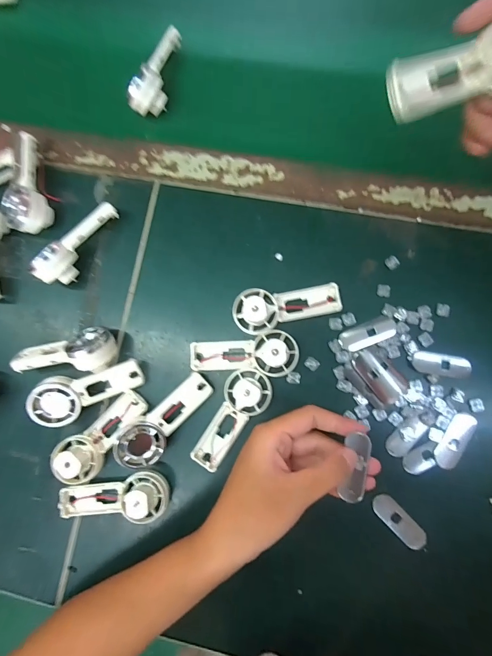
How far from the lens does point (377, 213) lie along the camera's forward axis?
313 mm

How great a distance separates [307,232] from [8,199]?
277 mm

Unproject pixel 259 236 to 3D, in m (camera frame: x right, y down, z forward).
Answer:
(0.012, -0.086, 0.319)

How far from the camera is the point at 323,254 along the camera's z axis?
0.314 metres

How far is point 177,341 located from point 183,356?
0.052 feet

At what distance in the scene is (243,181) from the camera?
32.7 centimetres

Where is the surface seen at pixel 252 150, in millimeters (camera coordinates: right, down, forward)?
(10, -277, 528)

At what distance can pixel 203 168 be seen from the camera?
0.332 meters

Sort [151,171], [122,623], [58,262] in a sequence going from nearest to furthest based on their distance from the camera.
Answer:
[122,623], [58,262], [151,171]

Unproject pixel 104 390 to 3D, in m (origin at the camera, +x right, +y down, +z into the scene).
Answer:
(-0.124, 0.056, 0.298)

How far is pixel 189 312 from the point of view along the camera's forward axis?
0.318 metres

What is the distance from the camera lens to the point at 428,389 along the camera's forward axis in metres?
0.293

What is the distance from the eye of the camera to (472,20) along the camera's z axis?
206mm

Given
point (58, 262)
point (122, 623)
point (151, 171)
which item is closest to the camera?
point (122, 623)

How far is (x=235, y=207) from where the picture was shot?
0.324 metres

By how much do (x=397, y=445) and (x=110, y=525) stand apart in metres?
0.264

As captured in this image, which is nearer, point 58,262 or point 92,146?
point 58,262

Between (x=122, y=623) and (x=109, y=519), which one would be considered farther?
(x=109, y=519)

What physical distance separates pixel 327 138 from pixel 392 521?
506 millimetres

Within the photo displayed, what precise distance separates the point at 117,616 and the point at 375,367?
0.888ft

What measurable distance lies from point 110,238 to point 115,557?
29.5cm

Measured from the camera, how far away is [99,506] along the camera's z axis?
30.0cm

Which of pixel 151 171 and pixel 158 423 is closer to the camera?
pixel 158 423
